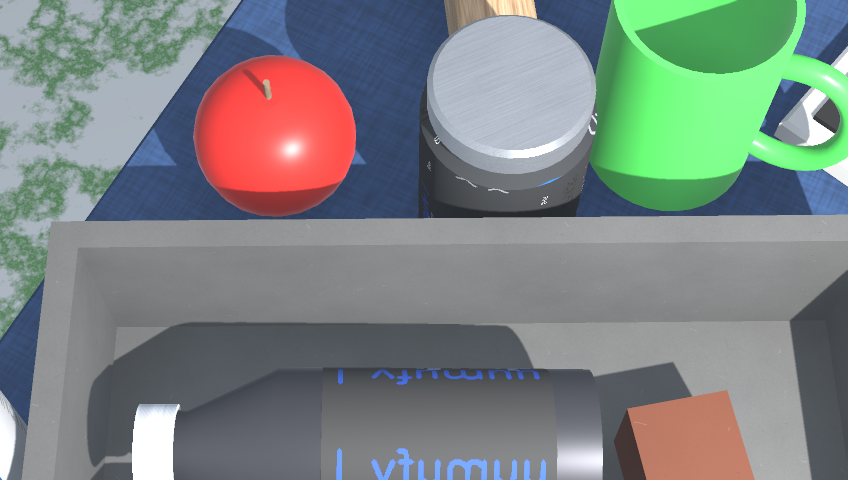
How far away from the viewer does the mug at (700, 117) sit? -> 51.2 centimetres
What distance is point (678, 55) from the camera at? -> 59.2 centimetres
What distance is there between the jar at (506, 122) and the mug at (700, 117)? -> 8.1 centimetres
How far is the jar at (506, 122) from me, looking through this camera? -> 47.6 centimetres
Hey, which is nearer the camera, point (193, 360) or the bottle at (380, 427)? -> the bottle at (380, 427)
